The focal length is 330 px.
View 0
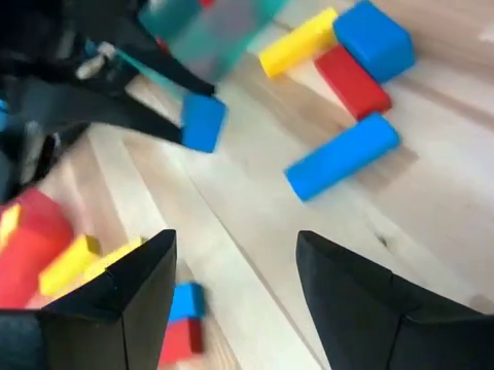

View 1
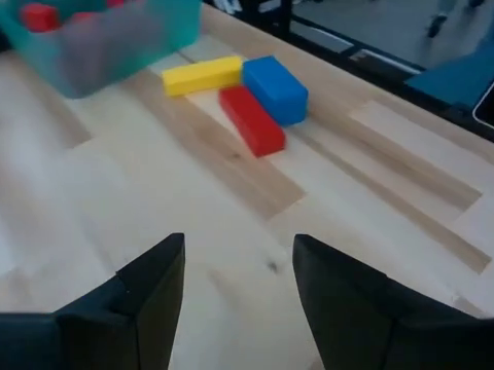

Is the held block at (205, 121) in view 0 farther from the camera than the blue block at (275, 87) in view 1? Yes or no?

No.

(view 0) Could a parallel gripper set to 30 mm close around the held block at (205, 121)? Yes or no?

Yes.

